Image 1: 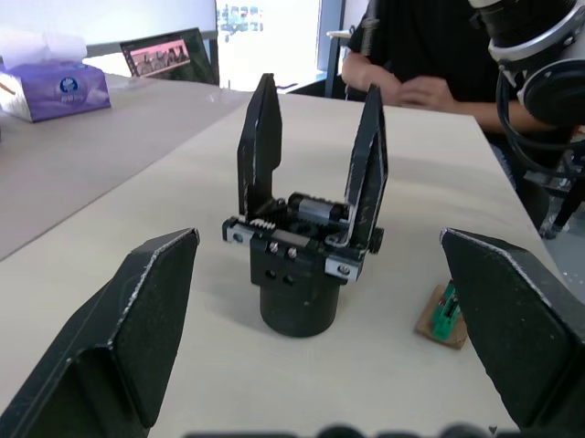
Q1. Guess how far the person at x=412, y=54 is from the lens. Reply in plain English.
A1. Seen from the camera, the person at x=412, y=54 lies at a depth of 86.2 centimeters.

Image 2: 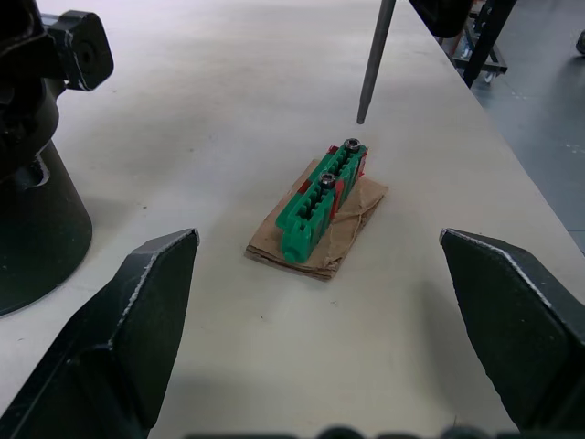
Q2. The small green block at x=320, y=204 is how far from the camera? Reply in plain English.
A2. Measured from the camera, the small green block at x=320, y=204 is 10.3 centimeters away.

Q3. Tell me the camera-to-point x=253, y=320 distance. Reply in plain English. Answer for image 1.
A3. The camera sees point x=253, y=320 at a depth of 22.1 centimeters.

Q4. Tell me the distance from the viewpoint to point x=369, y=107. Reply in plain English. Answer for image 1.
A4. The depth of point x=369, y=107 is 15.1 centimeters.

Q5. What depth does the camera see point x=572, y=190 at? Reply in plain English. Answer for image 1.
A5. Point x=572, y=190 sits 96.2 centimeters from the camera.

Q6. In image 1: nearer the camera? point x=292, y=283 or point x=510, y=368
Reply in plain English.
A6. Measured from the camera, the closer of point x=292, y=283 and point x=510, y=368 is point x=510, y=368.

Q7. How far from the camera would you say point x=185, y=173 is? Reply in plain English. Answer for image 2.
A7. The distance between the lens and point x=185, y=173 is 13.2 centimeters.

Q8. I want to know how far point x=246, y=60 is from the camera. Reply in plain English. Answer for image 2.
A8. Measured from the camera, point x=246, y=60 is 20.2 centimeters away.

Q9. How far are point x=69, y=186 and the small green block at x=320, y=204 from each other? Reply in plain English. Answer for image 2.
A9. distance from point x=69, y=186 to the small green block at x=320, y=204 is roughly 7.1 centimeters

